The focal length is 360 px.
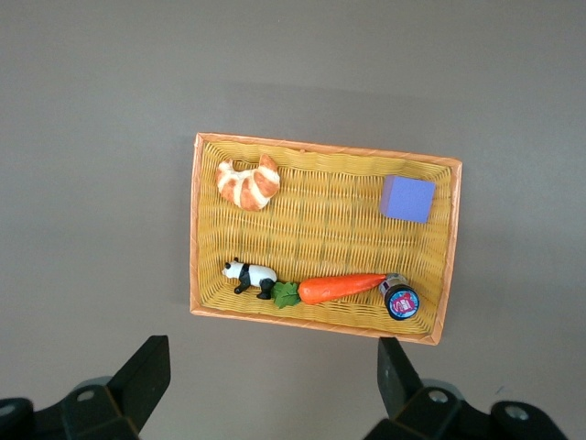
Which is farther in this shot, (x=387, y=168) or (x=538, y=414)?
(x=387, y=168)

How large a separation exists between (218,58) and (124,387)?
1.863ft

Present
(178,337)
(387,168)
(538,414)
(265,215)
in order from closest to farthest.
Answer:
(538,414), (387,168), (265,215), (178,337)

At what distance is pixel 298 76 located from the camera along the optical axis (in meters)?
0.571

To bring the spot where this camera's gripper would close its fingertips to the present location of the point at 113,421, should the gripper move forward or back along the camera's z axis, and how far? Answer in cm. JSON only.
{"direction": "back", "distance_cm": 7.7}

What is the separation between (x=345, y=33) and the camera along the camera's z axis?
0.558m

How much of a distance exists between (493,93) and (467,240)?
0.236 metres

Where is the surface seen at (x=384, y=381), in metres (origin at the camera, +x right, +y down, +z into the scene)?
(0.035, 0.062, 0.138)

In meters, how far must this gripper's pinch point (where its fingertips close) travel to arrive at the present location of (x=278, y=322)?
0.396

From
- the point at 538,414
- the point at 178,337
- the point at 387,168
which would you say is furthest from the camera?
the point at 178,337

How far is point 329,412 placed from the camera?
638 millimetres

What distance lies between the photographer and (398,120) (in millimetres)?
569

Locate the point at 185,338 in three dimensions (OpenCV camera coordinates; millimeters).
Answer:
(-200, 207, 640)

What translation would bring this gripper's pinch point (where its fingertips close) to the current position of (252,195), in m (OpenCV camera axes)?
(-0.057, -0.106, 0.383)

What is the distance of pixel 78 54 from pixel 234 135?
1.043 ft

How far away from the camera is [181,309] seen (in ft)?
2.077

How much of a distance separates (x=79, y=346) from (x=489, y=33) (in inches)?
34.73

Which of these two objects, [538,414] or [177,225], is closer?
[538,414]

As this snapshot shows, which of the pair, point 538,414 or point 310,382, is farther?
point 310,382

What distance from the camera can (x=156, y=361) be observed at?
136mm

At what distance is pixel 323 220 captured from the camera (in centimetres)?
59.2

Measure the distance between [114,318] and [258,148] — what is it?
1.348ft

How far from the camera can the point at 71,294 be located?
644 millimetres

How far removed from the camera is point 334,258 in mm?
597

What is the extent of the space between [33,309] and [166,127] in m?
0.421

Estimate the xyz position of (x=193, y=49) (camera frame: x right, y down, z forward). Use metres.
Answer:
(-0.167, -0.284, 0.576)

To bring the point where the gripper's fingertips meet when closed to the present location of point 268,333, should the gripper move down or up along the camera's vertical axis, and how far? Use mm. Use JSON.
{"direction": "down", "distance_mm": 131}
